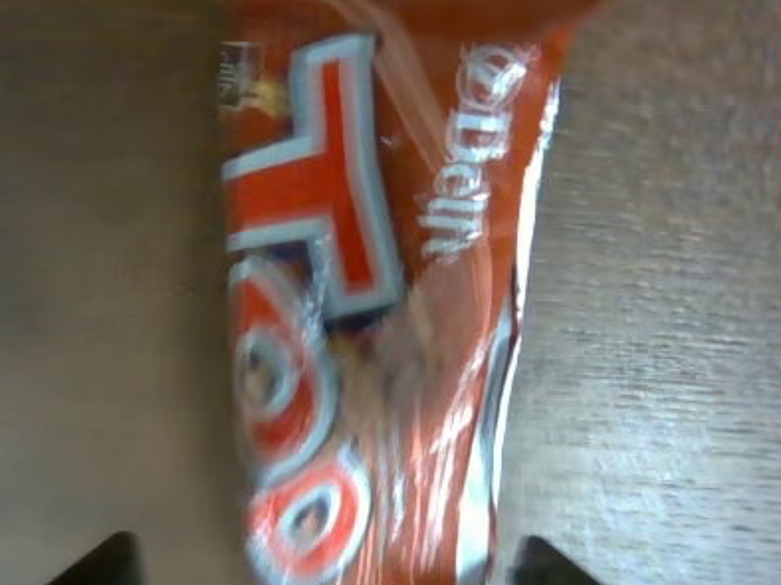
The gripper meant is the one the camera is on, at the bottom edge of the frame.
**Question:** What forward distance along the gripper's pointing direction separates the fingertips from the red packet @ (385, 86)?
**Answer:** It's 0.018 metres.

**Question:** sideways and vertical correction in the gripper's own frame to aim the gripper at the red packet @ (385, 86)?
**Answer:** It's 0.008 metres right and 0.065 metres up in the gripper's frame.

